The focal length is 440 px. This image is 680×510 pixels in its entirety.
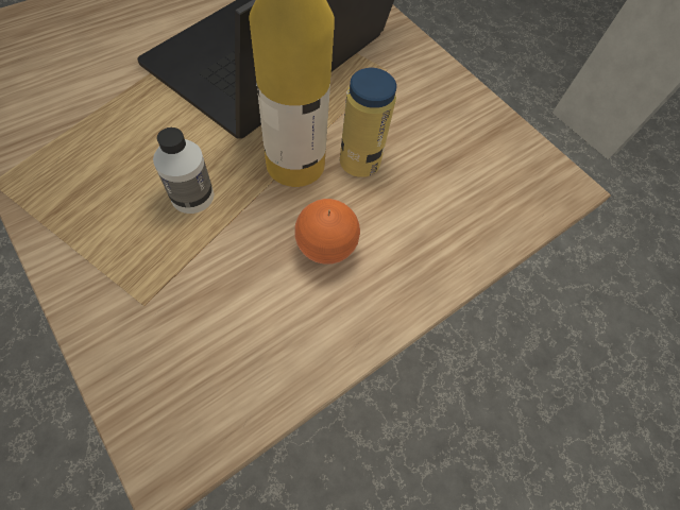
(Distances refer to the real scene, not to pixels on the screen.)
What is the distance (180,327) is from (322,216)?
0.22m

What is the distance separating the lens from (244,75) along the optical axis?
0.56 m

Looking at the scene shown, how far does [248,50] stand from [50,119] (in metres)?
0.36

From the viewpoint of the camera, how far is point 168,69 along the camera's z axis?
719 millimetres

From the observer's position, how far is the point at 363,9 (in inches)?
26.95

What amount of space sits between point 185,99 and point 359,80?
31.6cm

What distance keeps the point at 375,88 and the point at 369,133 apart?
5.8cm

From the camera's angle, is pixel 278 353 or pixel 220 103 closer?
pixel 278 353

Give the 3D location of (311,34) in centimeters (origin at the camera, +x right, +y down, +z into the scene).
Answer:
(-2.8, -21.8, 43.8)

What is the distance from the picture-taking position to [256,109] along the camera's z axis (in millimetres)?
646

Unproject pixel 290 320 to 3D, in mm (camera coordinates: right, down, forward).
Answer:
(-62, 82, 551)

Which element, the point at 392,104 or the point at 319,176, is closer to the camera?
the point at 392,104

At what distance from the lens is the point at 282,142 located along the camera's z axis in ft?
1.85

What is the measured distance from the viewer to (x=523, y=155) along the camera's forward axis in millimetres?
707

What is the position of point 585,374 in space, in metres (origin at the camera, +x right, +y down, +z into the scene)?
(0.795, 0.386, 1.429)

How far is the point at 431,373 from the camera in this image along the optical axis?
1.39 m

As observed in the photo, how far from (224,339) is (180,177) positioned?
0.670ft

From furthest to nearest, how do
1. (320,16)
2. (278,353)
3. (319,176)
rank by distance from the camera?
(319,176) → (278,353) → (320,16)

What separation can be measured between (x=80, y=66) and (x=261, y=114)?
1.307ft

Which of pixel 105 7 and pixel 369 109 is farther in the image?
pixel 105 7

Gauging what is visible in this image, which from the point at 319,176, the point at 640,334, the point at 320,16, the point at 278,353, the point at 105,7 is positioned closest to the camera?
the point at 320,16

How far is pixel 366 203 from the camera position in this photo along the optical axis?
64.2 cm

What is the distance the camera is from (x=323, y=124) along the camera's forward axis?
1.849 feet
